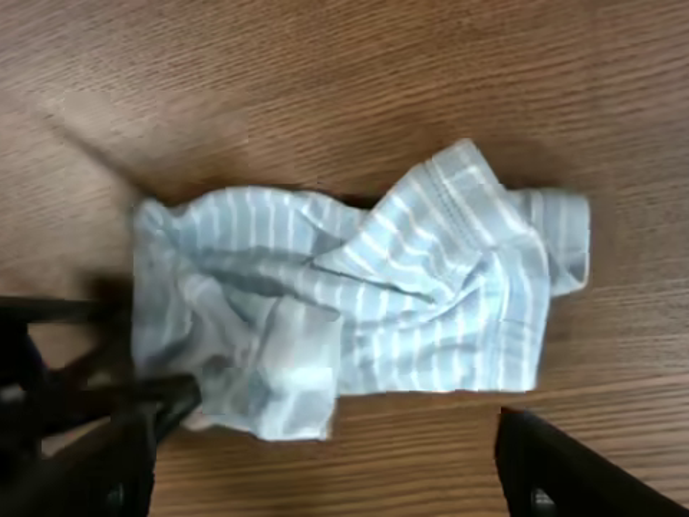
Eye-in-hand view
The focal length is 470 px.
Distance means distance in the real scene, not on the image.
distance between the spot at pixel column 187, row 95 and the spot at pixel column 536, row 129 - 15.8 cm
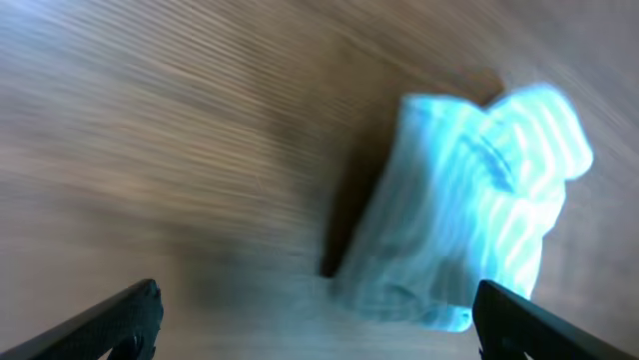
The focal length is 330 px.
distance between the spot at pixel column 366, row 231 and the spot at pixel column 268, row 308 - 7.1 cm
